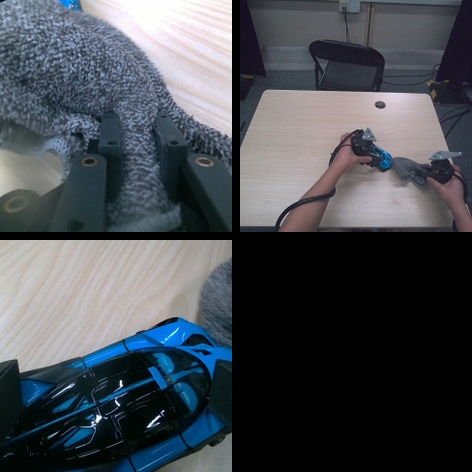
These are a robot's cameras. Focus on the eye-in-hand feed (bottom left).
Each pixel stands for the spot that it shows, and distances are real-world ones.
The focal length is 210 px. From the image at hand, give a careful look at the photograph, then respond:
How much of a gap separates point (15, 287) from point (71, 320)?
0.197ft

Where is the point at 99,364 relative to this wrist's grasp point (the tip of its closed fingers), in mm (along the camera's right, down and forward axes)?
(-7, -4, -11)

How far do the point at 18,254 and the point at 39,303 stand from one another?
6.8cm

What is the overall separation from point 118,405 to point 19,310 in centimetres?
11.5

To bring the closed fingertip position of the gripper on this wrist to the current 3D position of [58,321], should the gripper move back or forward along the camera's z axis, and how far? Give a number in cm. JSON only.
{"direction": "forward", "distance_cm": 3.8}

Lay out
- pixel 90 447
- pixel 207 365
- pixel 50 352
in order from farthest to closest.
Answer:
pixel 50 352 → pixel 207 365 → pixel 90 447

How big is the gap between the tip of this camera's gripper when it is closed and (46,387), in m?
0.036

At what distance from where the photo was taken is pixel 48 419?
0.285 feet

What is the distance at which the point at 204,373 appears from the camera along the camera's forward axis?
0.365ft

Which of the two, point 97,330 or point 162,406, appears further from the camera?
point 97,330

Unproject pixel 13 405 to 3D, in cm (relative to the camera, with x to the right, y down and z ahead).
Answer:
(-3.8, 1.9, 7.5)

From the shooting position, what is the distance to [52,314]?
15.4cm

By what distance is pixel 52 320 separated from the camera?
152mm

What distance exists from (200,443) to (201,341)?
0.057 meters

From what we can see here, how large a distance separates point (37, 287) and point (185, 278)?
4.92 inches

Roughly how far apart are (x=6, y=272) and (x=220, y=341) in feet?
0.578

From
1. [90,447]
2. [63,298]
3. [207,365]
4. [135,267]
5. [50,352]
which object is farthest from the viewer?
[135,267]

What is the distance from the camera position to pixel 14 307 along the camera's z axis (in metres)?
0.156

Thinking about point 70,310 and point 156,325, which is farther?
point 70,310

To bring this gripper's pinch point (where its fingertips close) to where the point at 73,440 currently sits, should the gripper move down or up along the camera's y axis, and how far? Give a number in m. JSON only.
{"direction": "down", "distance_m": 0.027}

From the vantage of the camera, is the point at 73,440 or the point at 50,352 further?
the point at 50,352

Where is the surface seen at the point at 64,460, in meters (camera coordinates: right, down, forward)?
(-0.021, 0.042, 0.082)

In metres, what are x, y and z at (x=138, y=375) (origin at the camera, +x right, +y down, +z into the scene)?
(0.010, 0.009, 0.095)

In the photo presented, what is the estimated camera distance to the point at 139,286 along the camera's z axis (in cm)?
17.6

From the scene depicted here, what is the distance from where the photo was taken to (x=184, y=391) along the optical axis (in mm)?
104

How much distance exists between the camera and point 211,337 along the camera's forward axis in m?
0.132

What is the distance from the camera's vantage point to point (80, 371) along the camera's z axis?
3.93 inches
